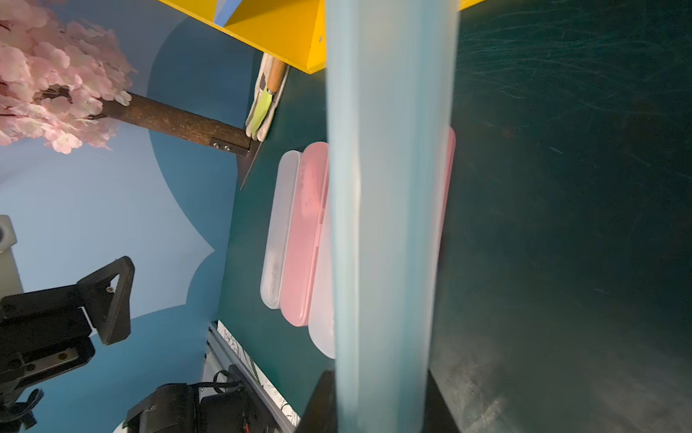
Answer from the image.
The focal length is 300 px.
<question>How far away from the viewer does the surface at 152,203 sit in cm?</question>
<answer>68.1 centimeters.</answer>
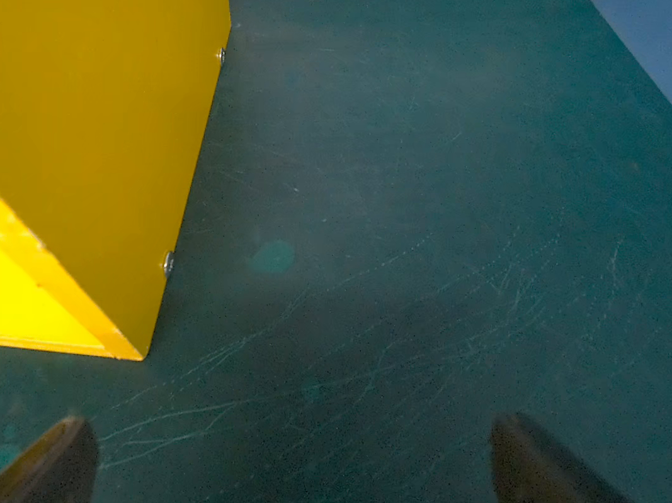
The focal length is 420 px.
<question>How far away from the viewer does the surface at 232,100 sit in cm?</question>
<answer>23.2 centimeters.</answer>
